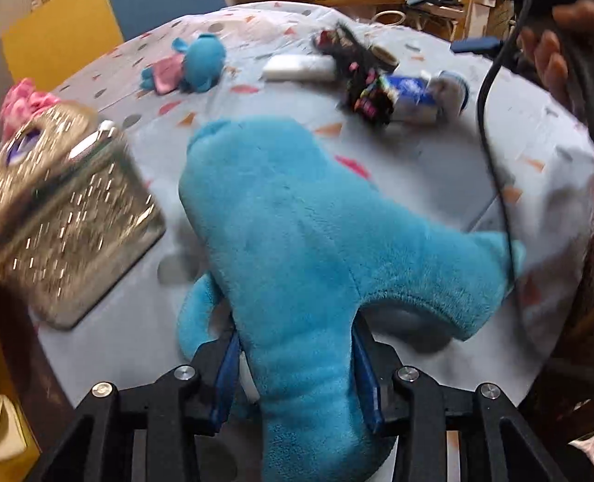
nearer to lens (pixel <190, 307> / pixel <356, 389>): pixel <356, 389>
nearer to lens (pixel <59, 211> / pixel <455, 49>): pixel <59, 211>
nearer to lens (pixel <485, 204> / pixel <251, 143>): pixel <251, 143>
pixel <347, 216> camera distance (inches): 4
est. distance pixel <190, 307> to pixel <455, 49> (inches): 12
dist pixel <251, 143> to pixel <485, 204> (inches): 7
